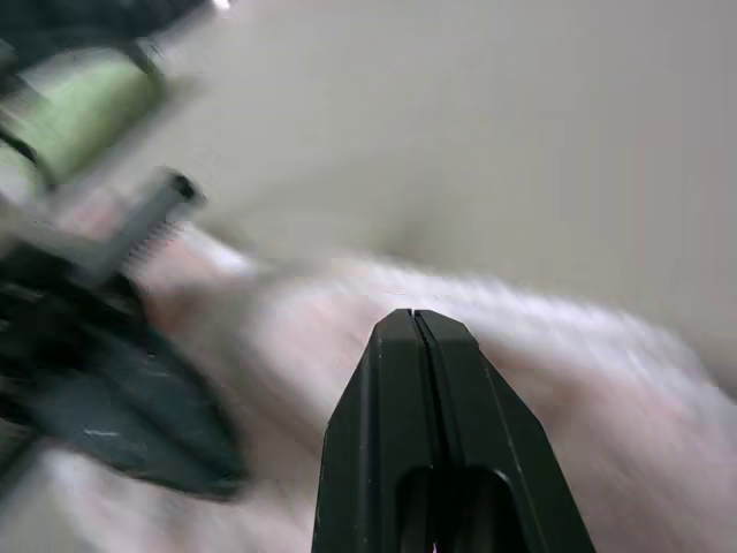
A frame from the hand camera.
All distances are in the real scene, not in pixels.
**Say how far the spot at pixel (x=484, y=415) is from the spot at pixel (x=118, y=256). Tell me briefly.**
About 12.2 cm, straight-line.

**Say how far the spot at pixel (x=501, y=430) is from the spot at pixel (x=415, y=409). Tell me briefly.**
About 1.2 cm, straight-line.

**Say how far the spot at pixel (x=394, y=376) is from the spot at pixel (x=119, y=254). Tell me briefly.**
About 10.9 cm, straight-line.

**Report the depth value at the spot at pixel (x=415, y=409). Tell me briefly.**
6.4 cm or so.

